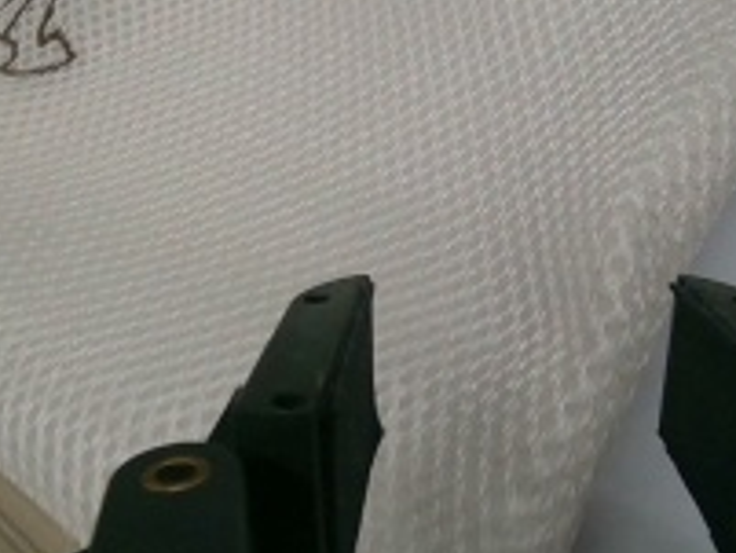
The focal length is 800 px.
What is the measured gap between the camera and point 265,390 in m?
0.077

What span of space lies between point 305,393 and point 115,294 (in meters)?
0.102

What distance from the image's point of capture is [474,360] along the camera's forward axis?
122 millimetres

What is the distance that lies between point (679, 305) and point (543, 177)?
0.188 ft

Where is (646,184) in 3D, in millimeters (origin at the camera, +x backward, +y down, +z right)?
(-120, -14, 43)

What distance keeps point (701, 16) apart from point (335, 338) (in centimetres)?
10.5

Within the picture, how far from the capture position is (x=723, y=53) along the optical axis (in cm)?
13.3

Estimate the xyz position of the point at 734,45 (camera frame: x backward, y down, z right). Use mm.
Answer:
(-133, -40, 63)

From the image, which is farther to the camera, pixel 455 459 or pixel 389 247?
pixel 389 247

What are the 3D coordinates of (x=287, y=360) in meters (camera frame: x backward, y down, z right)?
(-0.084, 0.009, -0.008)

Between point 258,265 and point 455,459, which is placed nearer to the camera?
point 455,459

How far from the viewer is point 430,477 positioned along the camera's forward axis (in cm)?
10.8

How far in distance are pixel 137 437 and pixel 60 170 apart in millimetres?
87

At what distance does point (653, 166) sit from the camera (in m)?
0.122

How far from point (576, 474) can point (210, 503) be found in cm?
5.2

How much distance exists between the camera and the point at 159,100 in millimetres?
199

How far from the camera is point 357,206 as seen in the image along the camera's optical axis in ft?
0.544

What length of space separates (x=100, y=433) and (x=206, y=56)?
0.103 metres

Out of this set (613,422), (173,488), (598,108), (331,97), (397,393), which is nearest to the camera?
(173,488)

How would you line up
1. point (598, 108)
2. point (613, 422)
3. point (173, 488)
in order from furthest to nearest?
point (598, 108), point (613, 422), point (173, 488)

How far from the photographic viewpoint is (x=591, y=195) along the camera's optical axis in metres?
0.133

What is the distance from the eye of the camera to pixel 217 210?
0.579ft

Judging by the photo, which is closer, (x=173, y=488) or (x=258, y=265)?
(x=173, y=488)
